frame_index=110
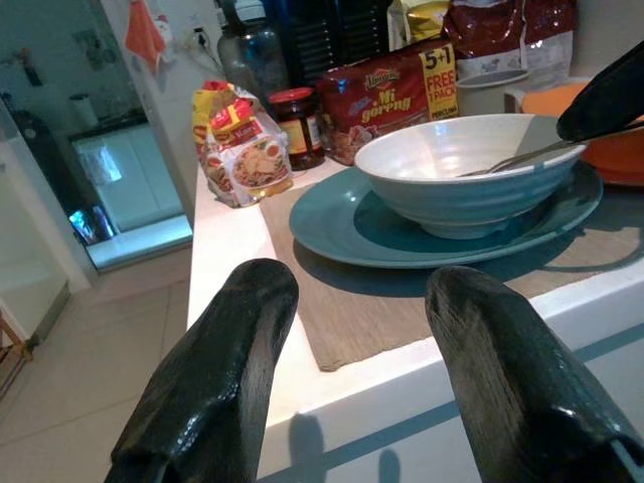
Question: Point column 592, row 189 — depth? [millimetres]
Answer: That's 269mm.

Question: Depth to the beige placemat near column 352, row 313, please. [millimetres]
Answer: Approximately 261mm.

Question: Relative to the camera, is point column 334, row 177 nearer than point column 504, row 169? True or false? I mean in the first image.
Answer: False.

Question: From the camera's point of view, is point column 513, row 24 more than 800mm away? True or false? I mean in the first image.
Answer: False.

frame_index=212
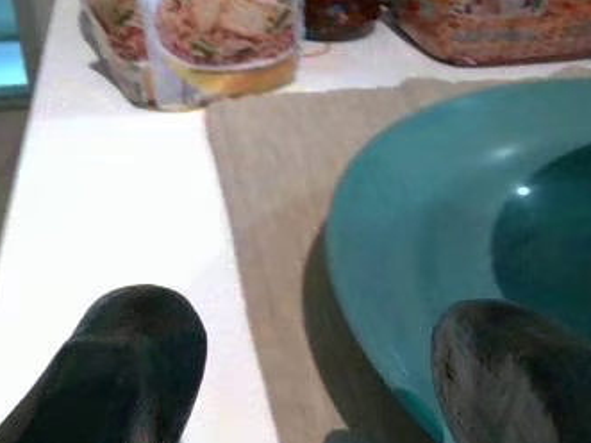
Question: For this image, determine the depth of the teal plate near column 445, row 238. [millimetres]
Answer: Close to 214mm.

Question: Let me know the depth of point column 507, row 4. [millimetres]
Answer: The depth is 372mm.

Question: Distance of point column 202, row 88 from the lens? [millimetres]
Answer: 335mm or so.

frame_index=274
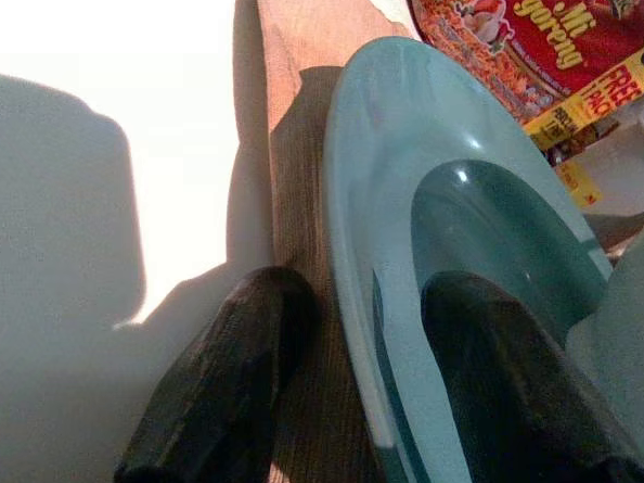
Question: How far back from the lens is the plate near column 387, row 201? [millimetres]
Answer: Somewhere near 139mm.

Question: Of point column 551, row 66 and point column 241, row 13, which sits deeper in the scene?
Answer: Point column 551, row 66 lies farther out.

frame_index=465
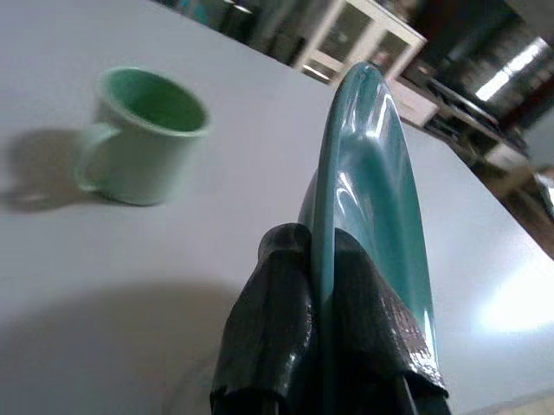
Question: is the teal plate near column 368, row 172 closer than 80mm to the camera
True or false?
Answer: False.

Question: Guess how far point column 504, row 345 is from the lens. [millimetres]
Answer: About 417mm from the camera.

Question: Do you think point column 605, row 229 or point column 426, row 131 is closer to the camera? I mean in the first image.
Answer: Point column 605, row 229, I think.

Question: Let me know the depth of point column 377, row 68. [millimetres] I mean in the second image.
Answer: It's about 387mm away.

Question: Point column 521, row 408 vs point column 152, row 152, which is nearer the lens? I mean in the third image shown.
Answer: Should be point column 521, row 408.

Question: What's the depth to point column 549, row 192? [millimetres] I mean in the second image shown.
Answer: 243mm from the camera.

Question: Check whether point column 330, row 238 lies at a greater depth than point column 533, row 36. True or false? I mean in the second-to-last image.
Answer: False.

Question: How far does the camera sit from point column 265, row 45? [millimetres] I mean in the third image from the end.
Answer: Looks like 341mm.

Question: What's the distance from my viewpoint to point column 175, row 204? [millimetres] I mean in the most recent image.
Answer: That's 295mm.

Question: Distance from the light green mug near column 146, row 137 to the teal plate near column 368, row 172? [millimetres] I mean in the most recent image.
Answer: About 147mm, straight-line.

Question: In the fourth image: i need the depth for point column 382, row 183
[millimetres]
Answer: I'd say 210mm.

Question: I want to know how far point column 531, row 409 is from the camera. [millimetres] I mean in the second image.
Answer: Around 76mm.

